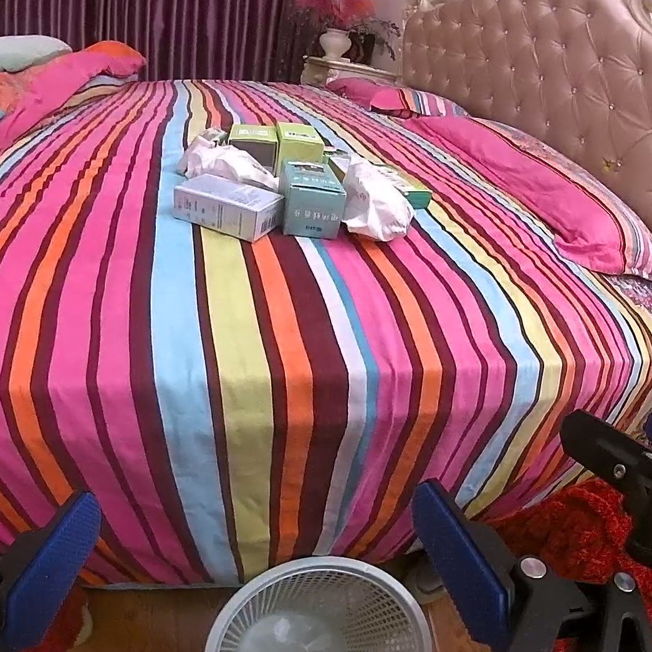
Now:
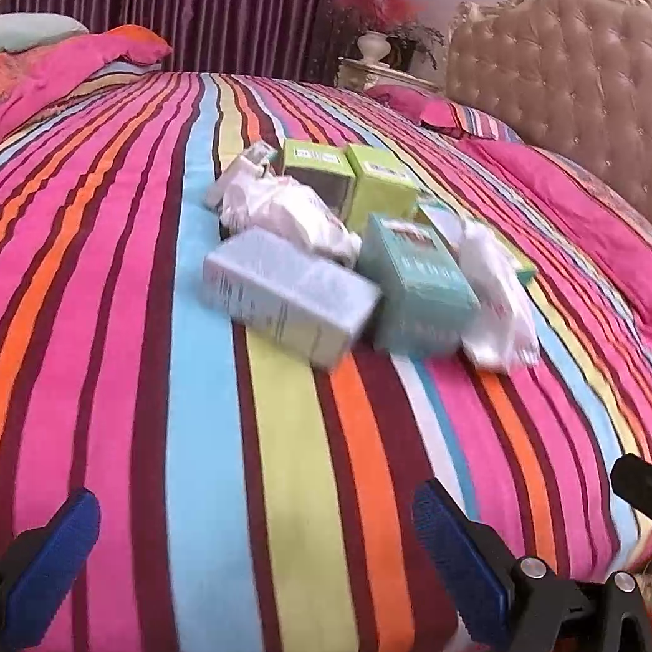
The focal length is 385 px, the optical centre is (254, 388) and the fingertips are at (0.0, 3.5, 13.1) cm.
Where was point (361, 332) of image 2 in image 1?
[272, 221]
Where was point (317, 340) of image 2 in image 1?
[240, 221]
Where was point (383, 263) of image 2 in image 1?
[284, 182]
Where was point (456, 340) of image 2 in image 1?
[337, 220]
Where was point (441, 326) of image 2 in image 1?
[323, 211]
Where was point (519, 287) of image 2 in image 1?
[398, 195]
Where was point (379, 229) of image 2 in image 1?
[285, 166]
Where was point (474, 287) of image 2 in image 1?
[345, 187]
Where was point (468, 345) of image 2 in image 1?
[346, 222]
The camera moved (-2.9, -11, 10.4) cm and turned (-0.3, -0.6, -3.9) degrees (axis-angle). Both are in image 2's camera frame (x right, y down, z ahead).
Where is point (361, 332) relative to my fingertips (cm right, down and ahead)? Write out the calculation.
Match in image 1: (272, 221)
Lens distortion: too large to triangulate
Depth ≈ 19.3 cm
Right of the camera ≈ 5.5 cm
Down from the camera ≈ -2.9 cm
Offset = (right, down, depth) - fingertips = (5.5, -2.9, 19.3) - (0.0, 3.5, 13.1) = (5.5, -6.4, 6.2) cm
Between the fingers? no
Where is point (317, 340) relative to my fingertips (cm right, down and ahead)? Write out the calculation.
Match in image 1: (240, 221)
Lens distortion: too large to triangulate
Depth ≈ 18.0 cm
Right of the camera = (x - centre x) · depth / focal length = (317 - 254) · 18.0 / 385 = 2.9 cm
Down from the camera = (y - centre y) · depth / focal length = (340 - 388) · 18.0 / 385 = -2.2 cm
Offset = (right, down, depth) - fingertips = (2.9, -2.2, 18.0) - (0.0, 3.5, 13.1) = (2.9, -5.7, 4.9) cm
Between the fingers? no
